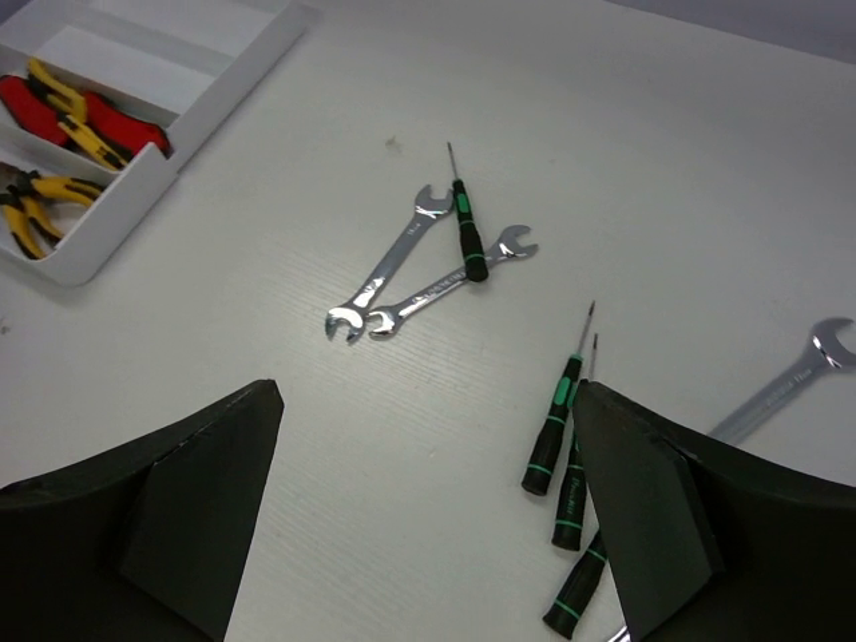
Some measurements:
After turning this image a quarter turn counterclockwise, is the large silver wrench near (x=430, y=210) above or below the long silver wrench near (x=824, y=355)?
Below
Which way would a fan aimed from the large silver wrench near (x=430, y=210) at the long silver wrench near (x=824, y=355) push the air, left or right as seen by the camera?
Right
Picture a shutter sliding down over the image from the top. Which gets covered first: the long silver wrench near (x=824, y=355) or the large silver wrench near (x=430, y=210)?
The large silver wrench
